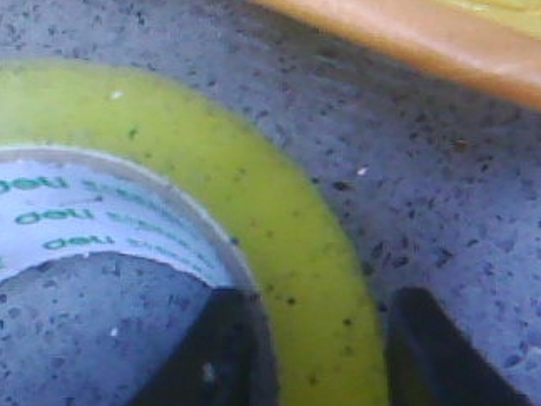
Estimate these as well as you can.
Q1. Along the viewing direction, how far away is the surface at column 20, row 136?
A1. 12.7 cm

Q2. What's the distance from my viewpoint to the surface at column 446, row 333?
A2. 9.9 cm

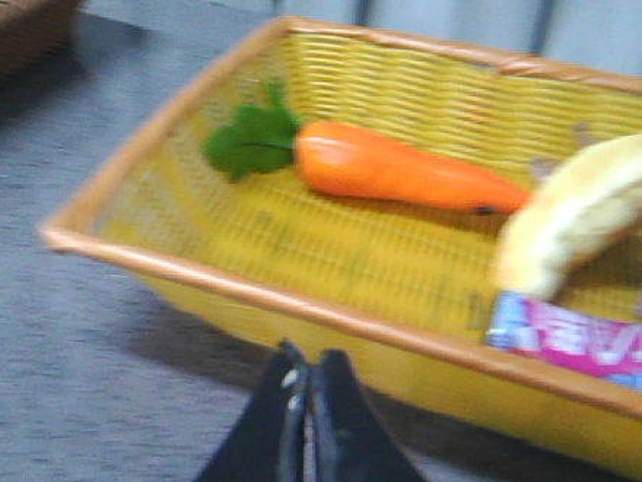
Q3. Along the viewing direction, how far away is the surface at column 501, row 440?
A3. 30.4 cm

Q4. What's the distance from my viewpoint to the surface at column 124, row 111?
A4. 49.7 cm

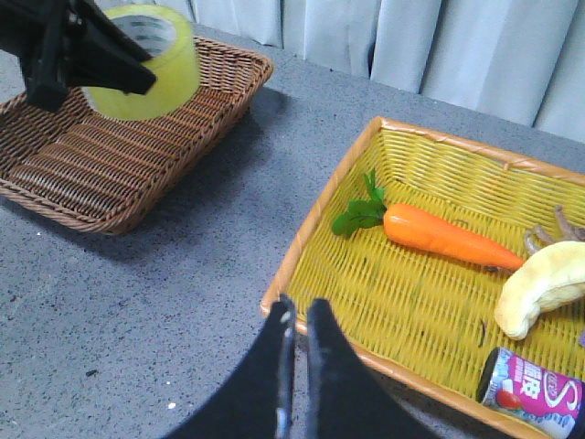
Q5. Along the viewing direction, how far away is the surface at column 12, row 353?
A5. 39.4 cm

Q6. What's the distance from my viewpoint to the surface at column 556, row 225?
A6. 46.9 cm

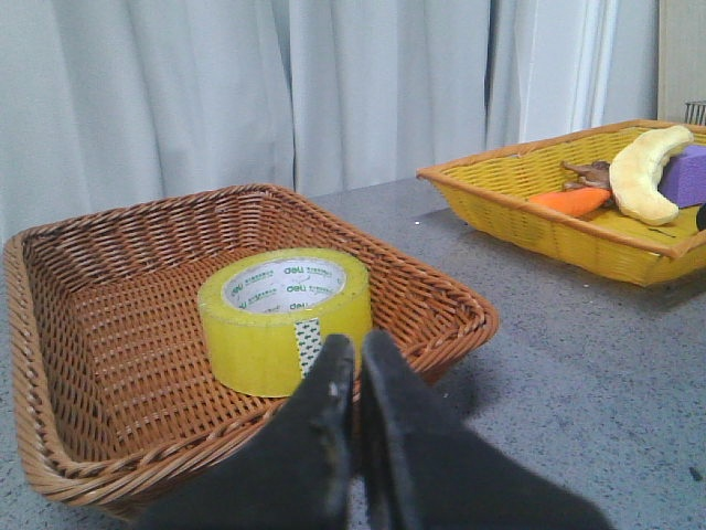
Q7. Along the viewing direction, how far away is the surface at column 100, row 338?
A7. 40.0 cm

Q8. What's the distance from my viewpoint to the surface at column 290, row 286?
A8. 38.3 cm

